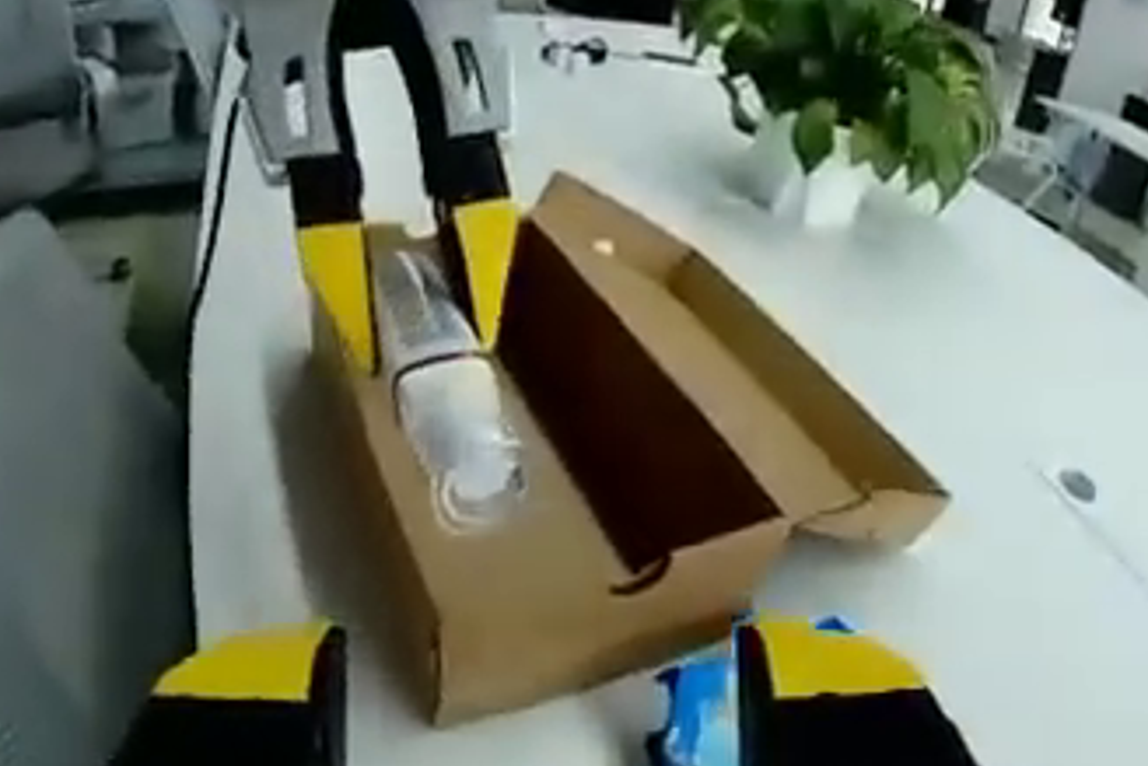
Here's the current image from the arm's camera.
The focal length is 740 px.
<question>Is the x-value of the bottle at (439,372) larger than that of the potted plant in the image?</question>
<answer>No.</answer>
<question>Would a gripper moving from the bottle at (439,372) to the potted plant need to go leftward in the frame?</question>
<answer>No.</answer>
<question>Suppose the bottle at (439,372) and the potted plant traded spots. Would the bottle at (439,372) then be nearer the camera than the potted plant?</question>
<answer>No.</answer>
